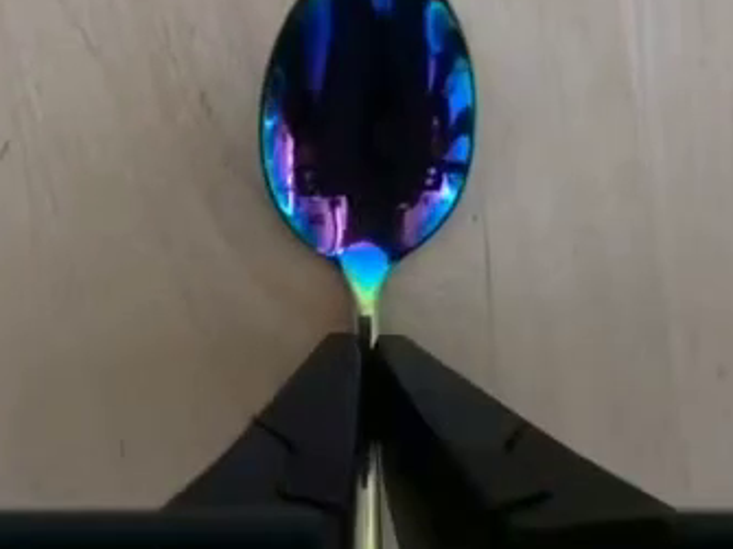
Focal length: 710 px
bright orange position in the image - Not found.
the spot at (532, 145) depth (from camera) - 0.08 meters.
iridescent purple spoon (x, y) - (366, 106)
